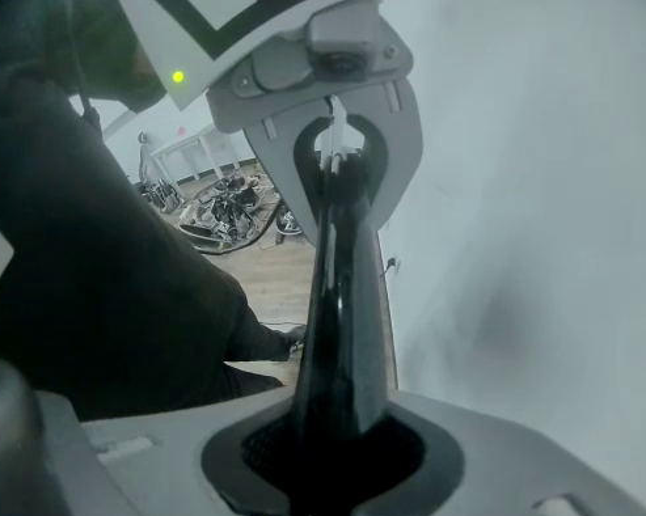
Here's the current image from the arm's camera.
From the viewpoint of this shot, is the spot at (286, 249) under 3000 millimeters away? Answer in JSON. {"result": true}
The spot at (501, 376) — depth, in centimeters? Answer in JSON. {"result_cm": 17.0}
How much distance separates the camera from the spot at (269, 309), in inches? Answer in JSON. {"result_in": 66.0}
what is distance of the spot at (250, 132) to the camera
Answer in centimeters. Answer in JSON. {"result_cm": 10.6}
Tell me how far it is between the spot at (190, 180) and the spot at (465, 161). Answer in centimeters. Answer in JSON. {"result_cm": 548.1}
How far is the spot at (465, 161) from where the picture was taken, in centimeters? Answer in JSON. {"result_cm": 28.3}
